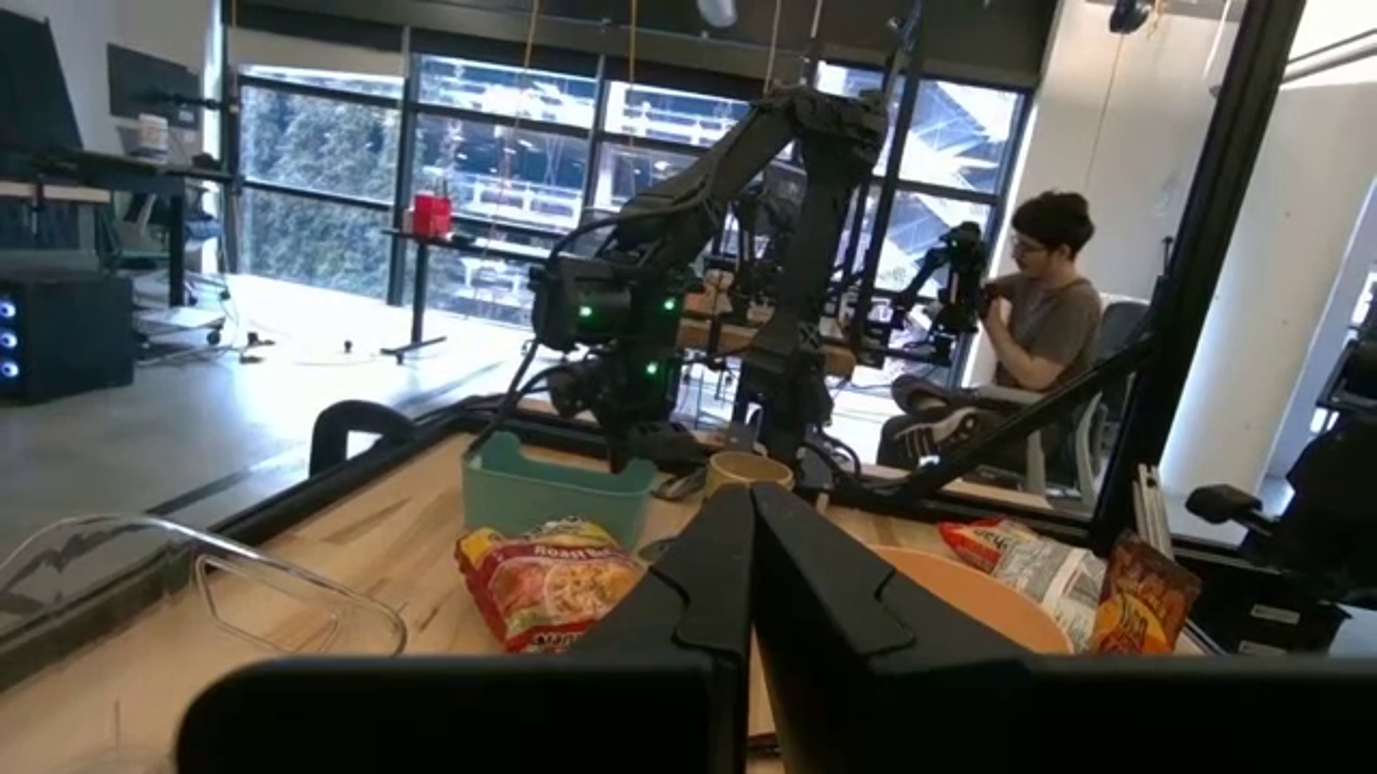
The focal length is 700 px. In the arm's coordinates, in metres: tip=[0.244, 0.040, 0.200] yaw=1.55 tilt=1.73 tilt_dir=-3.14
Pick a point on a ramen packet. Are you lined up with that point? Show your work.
Ramen packet: pixel (551, 577)
Where the gripper would land, going straight down: below the picture
Offset right in the picture ≈ -0.071 m
Offset up in the picture ≈ 0.289 m
Picture right, in the arm's axes = (cos(yaw), sin(yaw)) = (cos(1.55), sin(1.55)) = (0.021, 1.000)
Picture up, in the arm's axes = (-sin(yaw), cos(yaw)) = (-1.000, 0.021)
Move = offset right · picture right + offset up · picture up = -0.071 · (0.021, 1.000) + 0.289 · (-1.000, 0.021) = (-0.290, -0.065) m
Target = tip + move = (0.244, 0.040) + (-0.290, -0.065) = (-0.046, -0.025) m
Length of the move = √((-0.290)² + (-0.065)²) = 0.297 m
Lined up (within 0.02 m)? 0.297 ≥ 0.02, so no
